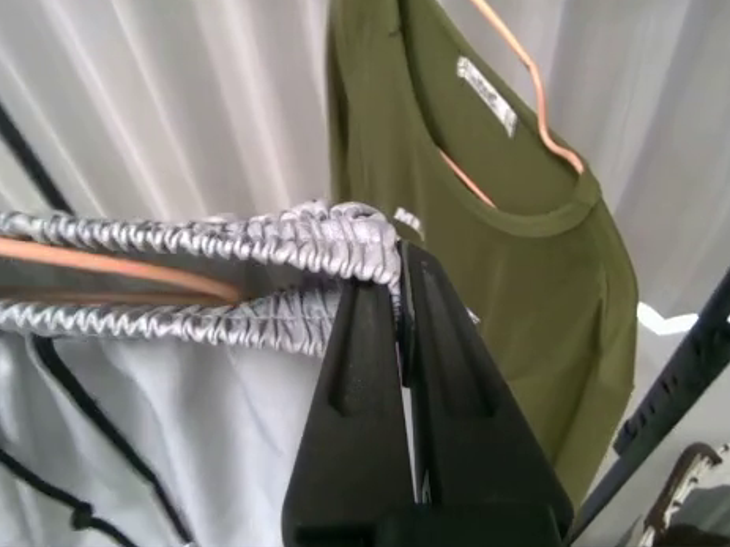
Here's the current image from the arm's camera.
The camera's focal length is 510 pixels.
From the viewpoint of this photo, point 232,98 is 1.172 m away.
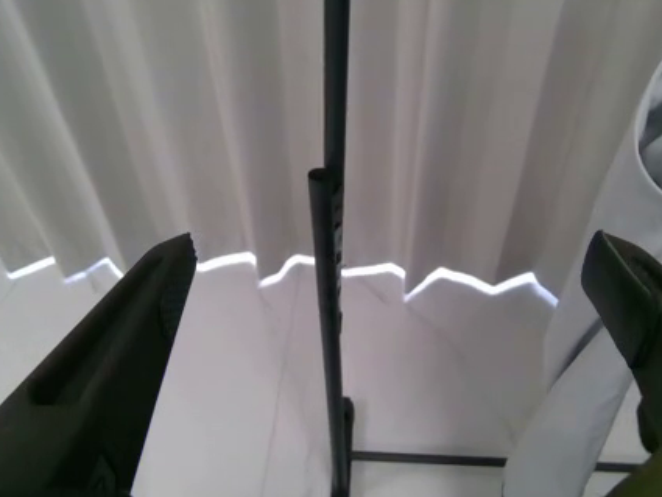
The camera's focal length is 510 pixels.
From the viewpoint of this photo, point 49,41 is 1.053 m away.
